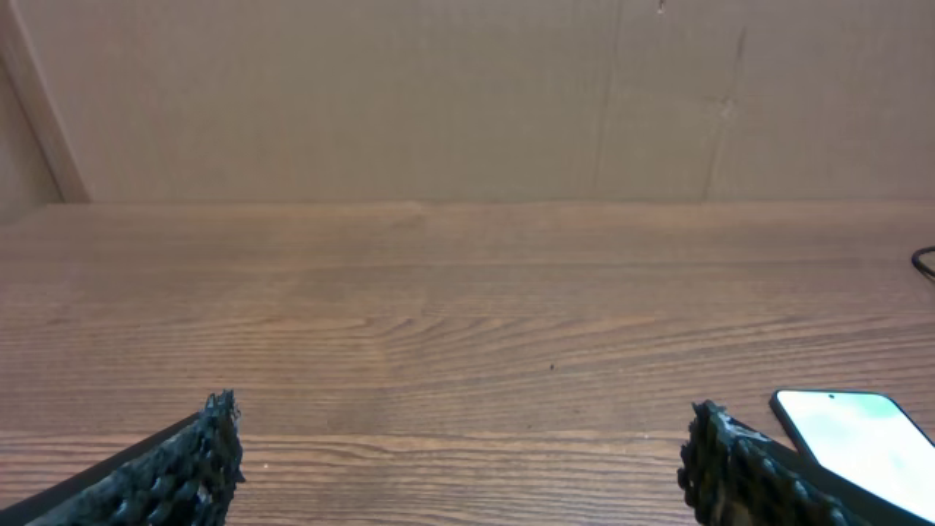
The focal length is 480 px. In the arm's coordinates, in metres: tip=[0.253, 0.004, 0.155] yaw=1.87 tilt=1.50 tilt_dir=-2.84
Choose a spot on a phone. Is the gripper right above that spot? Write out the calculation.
Phone: pixel (852, 430)
Spot straight below the gripper: below the picture
Error right in the picture: about 0.237 m
Error up in the picture: about 0.134 m
Picture right, in the arm's axes = (cos(yaw), sin(yaw)) = (cos(1.87), sin(1.87)) = (-0.295, 0.956)
Picture up, in the arm's axes = (-sin(yaw), cos(yaw)) = (-0.956, -0.295)
Move = error right * picture right + error up * picture up = 0.237 * (-0.295, 0.956) + 0.134 * (-0.956, -0.295) = (-0.198, 0.187) m
New position = tip + move = (0.253, 0.004) + (-0.198, 0.187) = (0.055, 0.191) m
Length of the move = sqrt((-0.198)^2 + 0.187^2) = 0.272 m
Lined up (within 0.02 m)? 0.272 >= 0.02, so no
